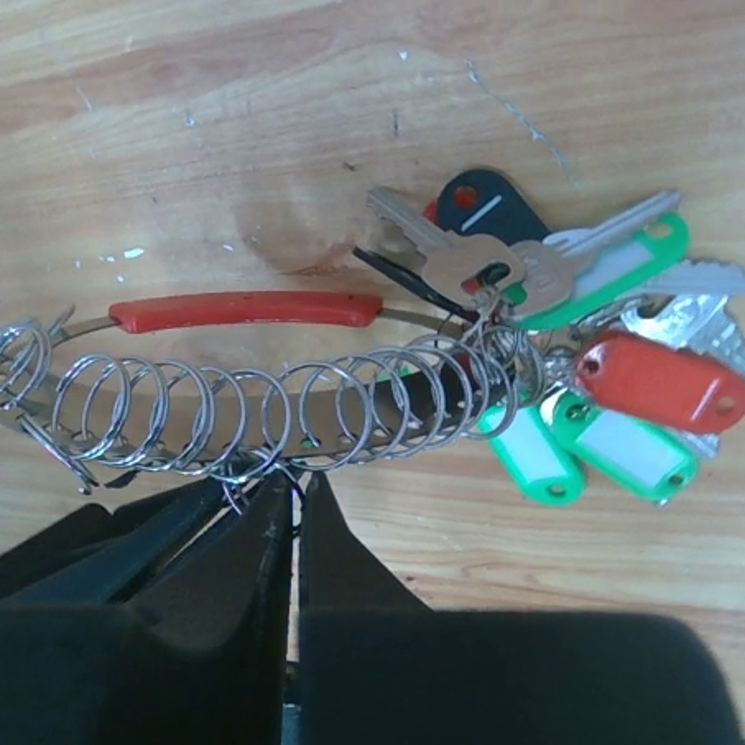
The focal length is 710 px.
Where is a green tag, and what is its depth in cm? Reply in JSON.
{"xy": [624, 444], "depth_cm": 20.7}
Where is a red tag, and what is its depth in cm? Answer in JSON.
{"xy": [671, 387], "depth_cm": 19.1}
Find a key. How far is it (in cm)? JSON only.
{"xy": [696, 328], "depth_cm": 18.7}
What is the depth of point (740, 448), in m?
0.206
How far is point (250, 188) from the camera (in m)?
0.219
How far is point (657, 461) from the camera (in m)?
0.207
